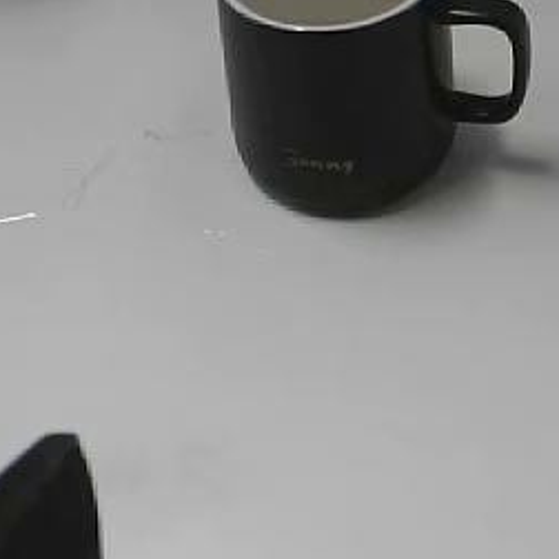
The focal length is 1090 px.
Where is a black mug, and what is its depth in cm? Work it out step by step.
Position in the image: (329, 123)
Endpoints: (226, 72), (528, 34)
Size in the image = √((528 − 226)² + (72 − 34)²) = 304 px
Real size ≈ 10.9 cm
Distance from the camera = focal length × real size / size in the image = 1090 × 10.9 / 304 = 39.1 cm
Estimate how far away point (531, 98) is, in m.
0.458
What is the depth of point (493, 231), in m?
0.412
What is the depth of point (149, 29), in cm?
49.7
